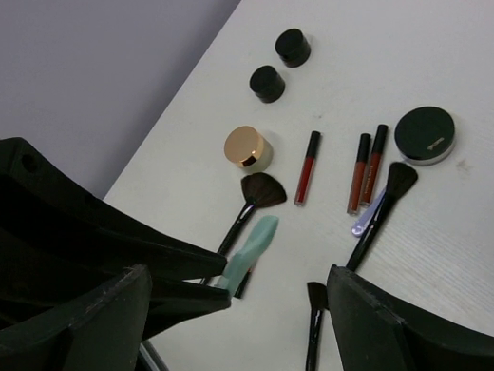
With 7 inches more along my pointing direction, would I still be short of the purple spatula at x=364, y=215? Yep.
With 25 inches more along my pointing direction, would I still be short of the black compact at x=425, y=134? Nope.
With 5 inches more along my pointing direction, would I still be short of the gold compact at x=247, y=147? Yep.
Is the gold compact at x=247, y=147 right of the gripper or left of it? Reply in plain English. With respect to the fingers, the gold compact at x=247, y=147 is located on the right.
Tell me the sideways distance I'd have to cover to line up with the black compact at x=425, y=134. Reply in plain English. Relative to the jaws, the side-to-side position of the black compact at x=425, y=134 is 206 millimeters right.
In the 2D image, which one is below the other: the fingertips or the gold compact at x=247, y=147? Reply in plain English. In the 2D image, the fingertips are below the gold compact at x=247, y=147.
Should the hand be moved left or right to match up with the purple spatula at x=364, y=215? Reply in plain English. Relative to the gripper, the purple spatula at x=364, y=215 is on the right.
